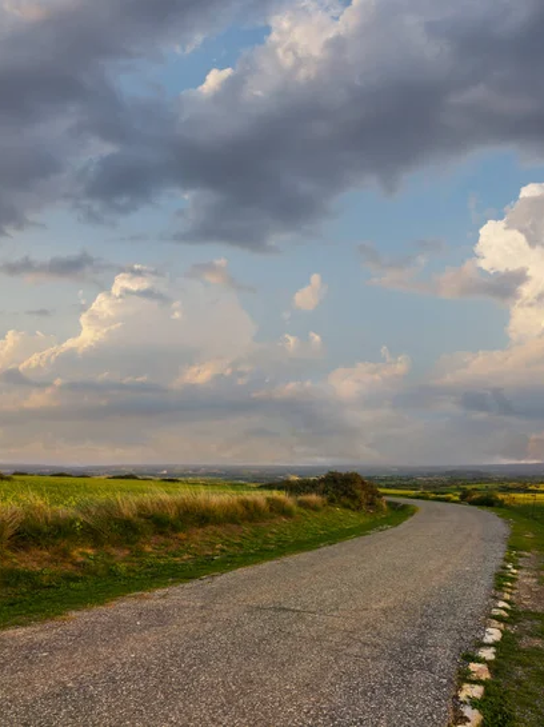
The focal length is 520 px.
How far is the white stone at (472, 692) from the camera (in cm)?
672.3
